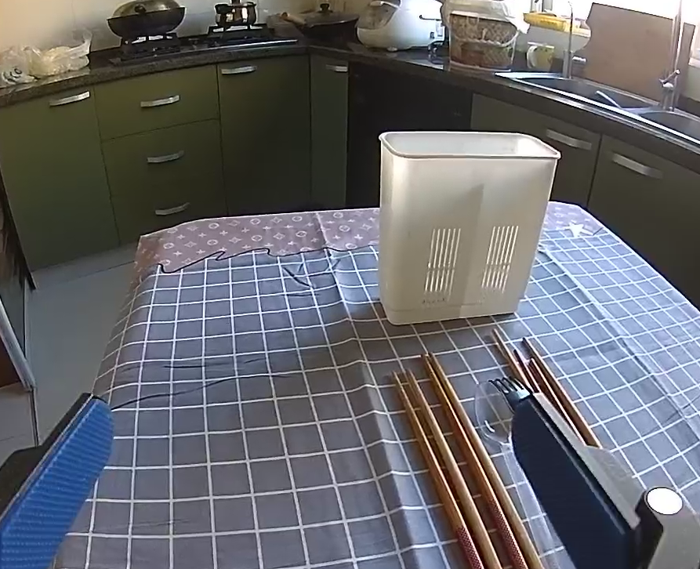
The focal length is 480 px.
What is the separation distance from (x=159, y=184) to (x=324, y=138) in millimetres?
695

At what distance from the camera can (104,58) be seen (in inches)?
64.05

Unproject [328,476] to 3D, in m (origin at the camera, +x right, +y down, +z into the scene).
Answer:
(-0.012, 0.124, 0.293)

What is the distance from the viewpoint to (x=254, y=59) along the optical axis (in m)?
1.688

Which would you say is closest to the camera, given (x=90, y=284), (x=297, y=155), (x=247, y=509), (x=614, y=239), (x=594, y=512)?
(x=594, y=512)

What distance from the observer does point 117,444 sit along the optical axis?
0.981 ft

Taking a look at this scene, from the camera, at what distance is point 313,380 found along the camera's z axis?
14.51 inches

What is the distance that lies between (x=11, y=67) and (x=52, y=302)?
3.067ft

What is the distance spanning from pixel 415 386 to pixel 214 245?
298mm

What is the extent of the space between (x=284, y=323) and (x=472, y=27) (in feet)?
3.881

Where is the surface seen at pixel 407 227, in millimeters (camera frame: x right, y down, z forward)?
(44, -44, 370)

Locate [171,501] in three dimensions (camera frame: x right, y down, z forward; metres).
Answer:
(-0.110, 0.138, 0.268)

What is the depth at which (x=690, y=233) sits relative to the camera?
0.789 metres

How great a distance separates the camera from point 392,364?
0.385 m

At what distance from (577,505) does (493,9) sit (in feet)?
4.659

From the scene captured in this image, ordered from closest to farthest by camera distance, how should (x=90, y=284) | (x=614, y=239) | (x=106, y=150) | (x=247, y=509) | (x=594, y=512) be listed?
(x=594, y=512), (x=247, y=509), (x=614, y=239), (x=106, y=150), (x=90, y=284)

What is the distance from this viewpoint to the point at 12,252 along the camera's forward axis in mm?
1464

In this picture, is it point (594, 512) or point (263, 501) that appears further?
point (263, 501)

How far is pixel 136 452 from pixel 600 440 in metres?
0.335

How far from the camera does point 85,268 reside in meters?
1.743

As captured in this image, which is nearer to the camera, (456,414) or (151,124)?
(456,414)

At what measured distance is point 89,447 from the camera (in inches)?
3.69

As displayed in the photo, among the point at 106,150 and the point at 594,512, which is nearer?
the point at 594,512
